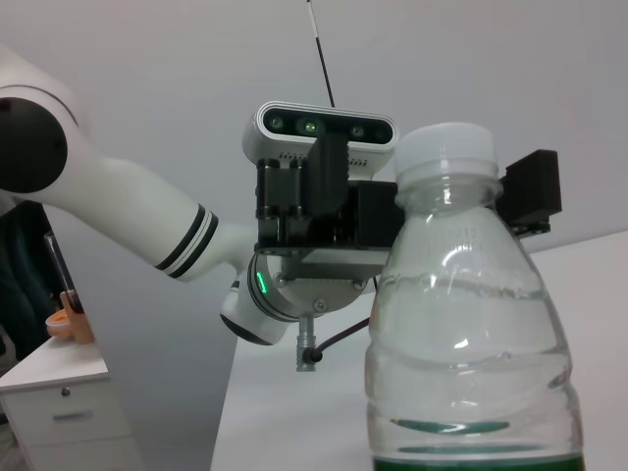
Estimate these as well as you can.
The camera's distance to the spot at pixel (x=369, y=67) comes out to 757 mm.
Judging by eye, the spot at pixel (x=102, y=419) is 1538 mm from the camera.
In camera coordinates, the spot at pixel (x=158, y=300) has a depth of 813 mm.
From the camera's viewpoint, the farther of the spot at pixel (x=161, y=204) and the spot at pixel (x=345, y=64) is the spot at pixel (x=345, y=64).
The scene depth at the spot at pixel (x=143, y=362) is 838 mm.
